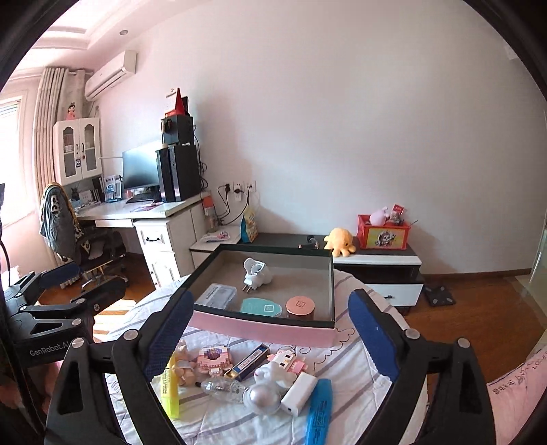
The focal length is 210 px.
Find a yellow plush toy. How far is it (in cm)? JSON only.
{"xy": [338, 241], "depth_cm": 116.6}
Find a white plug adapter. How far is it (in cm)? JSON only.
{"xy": [256, 274], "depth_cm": 41.6}
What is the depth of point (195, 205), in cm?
135.8
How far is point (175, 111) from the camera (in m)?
1.11
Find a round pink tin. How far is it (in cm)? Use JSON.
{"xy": [300, 304], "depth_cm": 30.9}
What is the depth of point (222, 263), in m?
0.52
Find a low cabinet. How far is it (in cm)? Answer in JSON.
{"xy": [376, 258], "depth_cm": 110.6}
